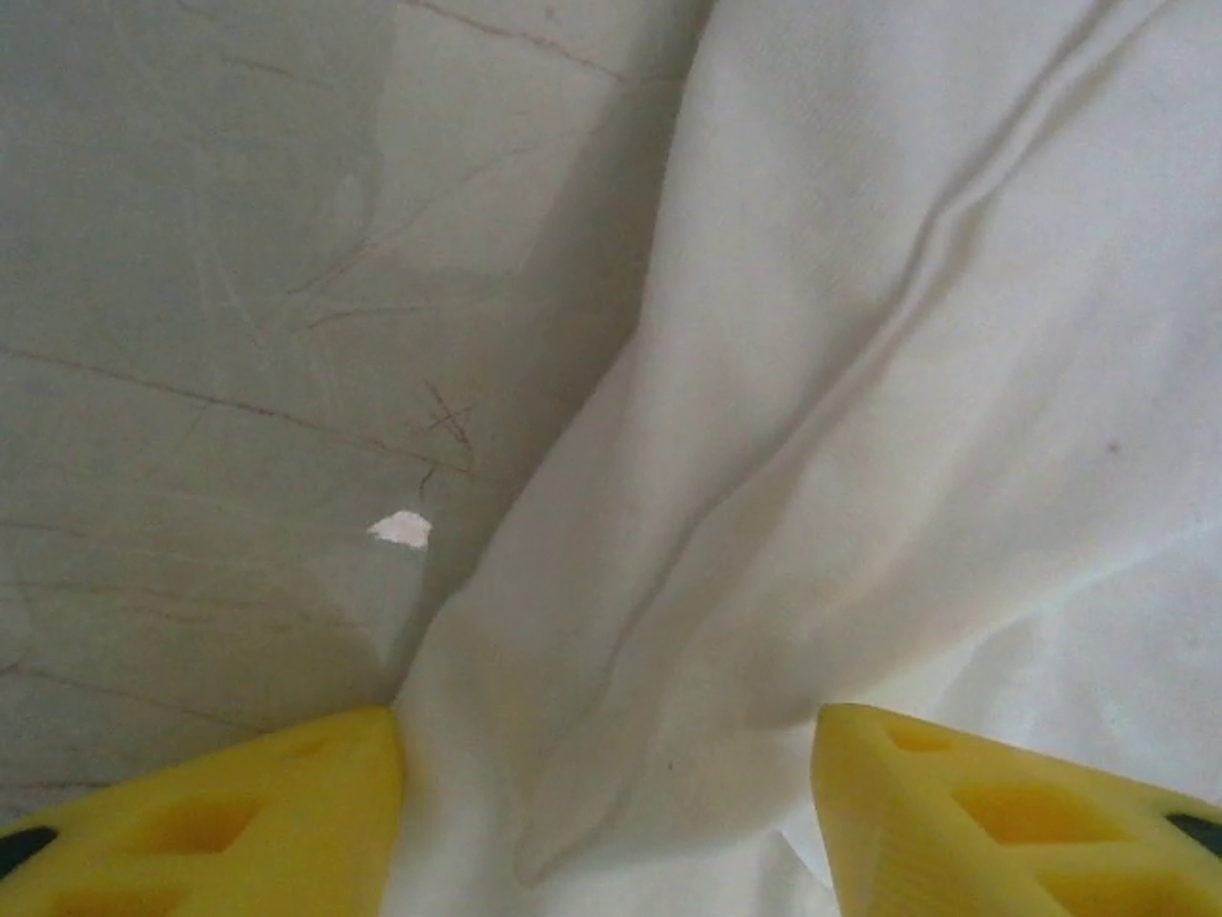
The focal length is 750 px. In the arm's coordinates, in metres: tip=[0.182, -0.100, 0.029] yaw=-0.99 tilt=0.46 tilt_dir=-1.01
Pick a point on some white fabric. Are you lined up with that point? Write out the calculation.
White fabric: pixel (892, 459)
Where the gripper would land: (600, 736)
Gap right in the image ≈ 0.041 m
Gap up in the image ≈ 0.030 m
Image right, in the arm's axes = (cos(yaw), sin(yaw)) = (cos(-0.99), sin(-0.99)) = (0.549, -0.836)
Image up, in the arm's axes = (-sin(yaw), cos(yaw)) = (0.836, 0.549)
Move = gap right * image right + gap up * image up = 0.041 * (0.549, -0.836) + 0.030 * (0.836, 0.549) = (0.048, -0.018) m
New position = tip + move = (0.182, -0.100) + (0.048, -0.018) = (0.230, -0.118) m
Length of the move = sqrt(0.048^2 + (-0.018)^2) = 0.051 m
Lined up (within 0.02 m)? 0.051 >= 0.02, so no
